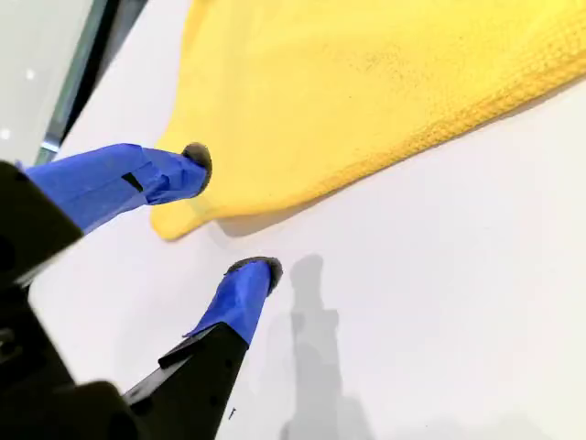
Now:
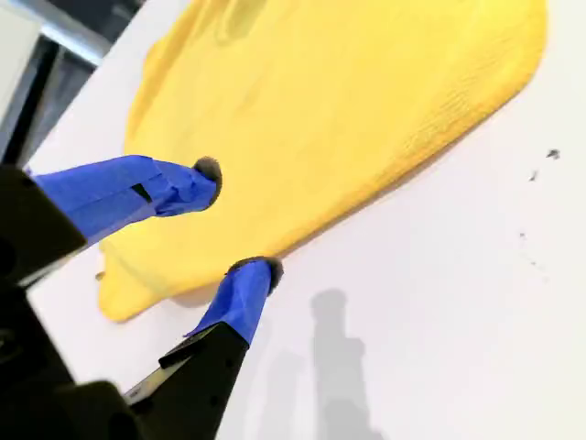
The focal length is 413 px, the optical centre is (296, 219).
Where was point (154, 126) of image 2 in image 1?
[220, 30]
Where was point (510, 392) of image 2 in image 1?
out of view
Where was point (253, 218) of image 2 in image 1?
[315, 137]
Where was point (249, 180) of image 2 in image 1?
[316, 89]
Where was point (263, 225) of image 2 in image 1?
[326, 145]
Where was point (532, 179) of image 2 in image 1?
out of view
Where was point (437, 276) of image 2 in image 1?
out of view
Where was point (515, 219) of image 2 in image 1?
out of view
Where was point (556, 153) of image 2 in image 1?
out of view
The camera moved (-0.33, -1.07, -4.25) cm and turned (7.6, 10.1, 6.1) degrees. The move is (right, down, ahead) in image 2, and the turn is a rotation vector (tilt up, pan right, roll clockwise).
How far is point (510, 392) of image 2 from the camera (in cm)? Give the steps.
Same point in image 1: out of view, so can't triangulate
Estimated depth ≈ 13.9 cm
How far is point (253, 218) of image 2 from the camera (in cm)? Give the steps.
Same point in image 1: (315, 137)
Lens distortion: small
Corrected for the turn = (315, 137) rotated by (-7.6, -10.1, -6.1) degrees = (236, 195)
Parallax in y = 195 - 218 = -23 px
Pixels from centre = 195 - 219 = -24 px
Depth = (focal length × move down - pixels from centre × move ahead) / parallax = (413 × (-1.07) - (-24) × (-4.25)) / (-23) = (-441.91 - 102) / (-23) = -543.91 / (-23) = 23.6 cm
